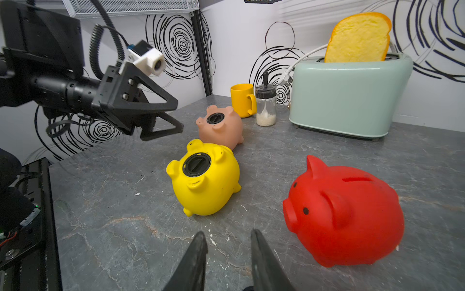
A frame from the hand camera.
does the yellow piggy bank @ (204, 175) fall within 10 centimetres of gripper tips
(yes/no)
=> no
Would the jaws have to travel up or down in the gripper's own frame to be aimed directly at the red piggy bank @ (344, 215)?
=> down
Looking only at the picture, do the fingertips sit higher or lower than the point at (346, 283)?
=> higher
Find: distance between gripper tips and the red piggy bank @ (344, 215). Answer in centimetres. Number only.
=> 11.9
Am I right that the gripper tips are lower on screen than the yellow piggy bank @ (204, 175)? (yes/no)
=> yes
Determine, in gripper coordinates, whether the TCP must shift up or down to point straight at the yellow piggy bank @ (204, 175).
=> down
